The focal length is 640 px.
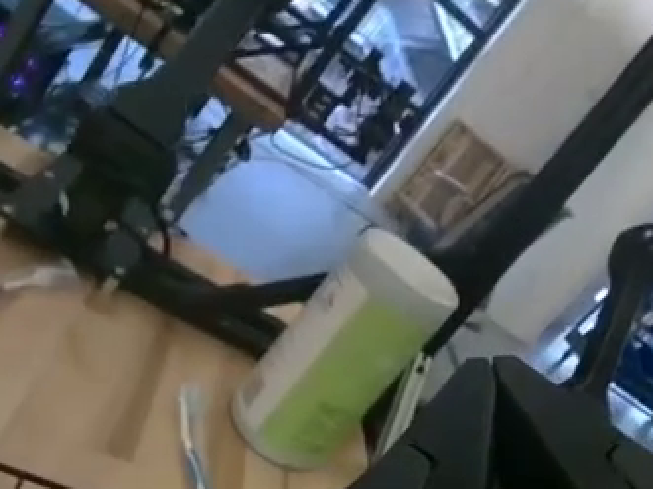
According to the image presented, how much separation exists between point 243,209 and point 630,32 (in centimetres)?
305.7

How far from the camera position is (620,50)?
435.7 centimetres

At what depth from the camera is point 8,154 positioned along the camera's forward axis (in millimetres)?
762

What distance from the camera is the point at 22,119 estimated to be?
8.252ft

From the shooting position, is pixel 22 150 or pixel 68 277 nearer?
pixel 68 277

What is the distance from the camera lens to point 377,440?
2.309 feet

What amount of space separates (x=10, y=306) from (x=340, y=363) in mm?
269

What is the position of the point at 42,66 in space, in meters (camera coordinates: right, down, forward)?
(-1.018, -0.651, 2.571)

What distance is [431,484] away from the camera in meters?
0.06

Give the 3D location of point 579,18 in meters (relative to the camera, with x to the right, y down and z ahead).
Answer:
(1.790, -1.610, 4.348)

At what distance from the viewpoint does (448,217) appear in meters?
4.80

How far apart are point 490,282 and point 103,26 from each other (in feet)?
8.64

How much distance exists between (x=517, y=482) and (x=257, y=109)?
197.1cm

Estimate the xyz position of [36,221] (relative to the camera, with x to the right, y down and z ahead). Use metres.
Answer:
(-0.262, -0.020, 0.643)

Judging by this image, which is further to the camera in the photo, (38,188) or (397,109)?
(397,109)

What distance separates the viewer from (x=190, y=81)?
0.65m

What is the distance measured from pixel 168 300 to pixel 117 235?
3.18 inches

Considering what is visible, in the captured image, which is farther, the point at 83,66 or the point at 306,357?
the point at 83,66

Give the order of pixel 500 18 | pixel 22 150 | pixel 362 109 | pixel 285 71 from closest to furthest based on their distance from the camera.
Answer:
pixel 22 150 < pixel 285 71 < pixel 362 109 < pixel 500 18

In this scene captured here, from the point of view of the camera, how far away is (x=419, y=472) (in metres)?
0.06

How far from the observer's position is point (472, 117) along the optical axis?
4.65 meters

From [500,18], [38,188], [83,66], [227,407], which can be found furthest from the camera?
[500,18]

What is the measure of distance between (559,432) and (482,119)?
4.80 m
